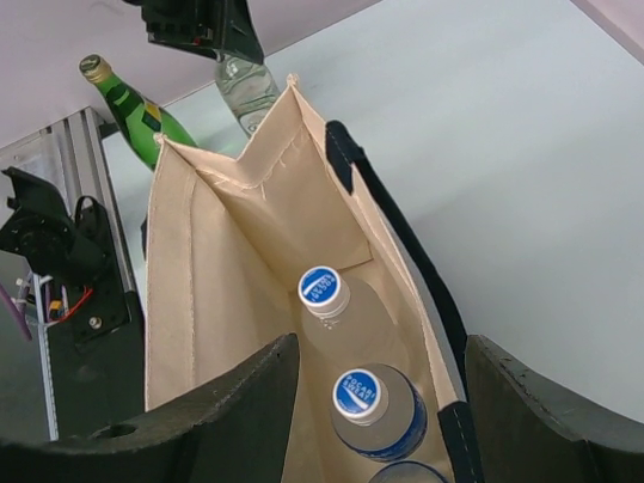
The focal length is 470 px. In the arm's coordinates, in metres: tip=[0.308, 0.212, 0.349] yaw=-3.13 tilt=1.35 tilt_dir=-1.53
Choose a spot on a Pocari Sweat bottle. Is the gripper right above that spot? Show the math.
Pocari Sweat bottle: at (378, 409)
Spot straight below the gripper: (425, 438)
Gap right in the image: about -0.023 m
Gap up in the image: about 0.007 m
Image right, in the arm's axes = (cos(yaw), sin(yaw)) = (cos(-3.13), sin(-3.13)) = (-1.000, -0.012)
Image up, in the arm's axes = (-sin(yaw), cos(yaw)) = (0.012, -1.000)
Move = gap right * image right + gap up * image up = -0.023 * (-1.000, -0.012) + 0.007 * (0.012, -1.000) = (0.023, -0.007) m
Target = tip + move = (0.308, 0.212) + (0.023, -0.007) = (0.331, 0.205) m
Distance to move = sqrt(0.023^2 + (-0.007)^2) = 0.024 m
Lined up (within 0.02 m)? 0.024 >= 0.02, so no
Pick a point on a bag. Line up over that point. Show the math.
Bag: at (238, 226)
Spot straight below the gripper: (425, 438)
Gap right in the image: about -0.145 m
Gap up in the image: about 0.167 m
Image right, in the arm's axes = (cos(yaw), sin(yaw)) = (cos(-3.13), sin(-3.13)) = (-1.000, -0.012)
Image up, in the arm's axes = (-sin(yaw), cos(yaw)) = (0.012, -1.000)
Move = gap right * image right + gap up * image up = -0.145 * (-1.000, -0.012) + 0.167 * (0.012, -1.000) = (0.147, -0.165) m
Target = tip + move = (0.308, 0.212) + (0.147, -0.165) = (0.455, 0.047) m
Distance to move = sqrt(0.147^2 + (-0.165)^2) = 0.221 m
Already lined up (within 0.02 m)? 0.221 >= 0.02, so no
